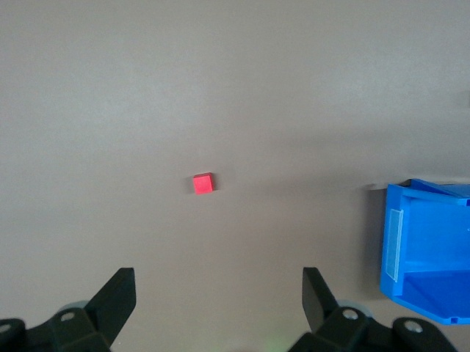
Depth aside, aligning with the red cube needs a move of 6.0 centimeters to the left and 2.1 centimeters up.
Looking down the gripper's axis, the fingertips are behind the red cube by 41.6 centimeters.
